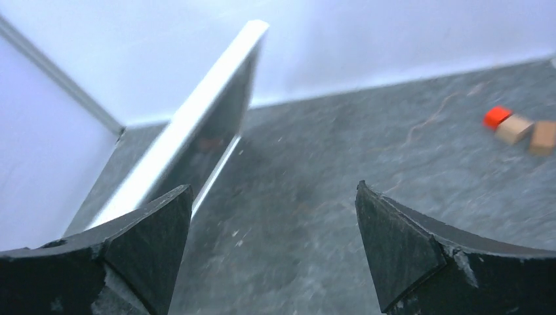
In terms of distance to the camera, between the spot at (499, 244) and the spot at (471, 194) the larger belongs to the spot at (471, 194).
Looking through the camera, the spot at (168, 18) is about 62.9 cm away.
The camera's distance to the spot at (239, 291) comes out to 46.8 cm.
In the depth comparison of the spot at (14, 173) and the spot at (452, 266), the closer one is the spot at (452, 266).
In camera coordinates, the spot at (90, 285) has a depth of 6.7 cm.
In the real scene, the spot at (239, 291) and the spot at (14, 173) are separated by 65.7 cm, point to point.
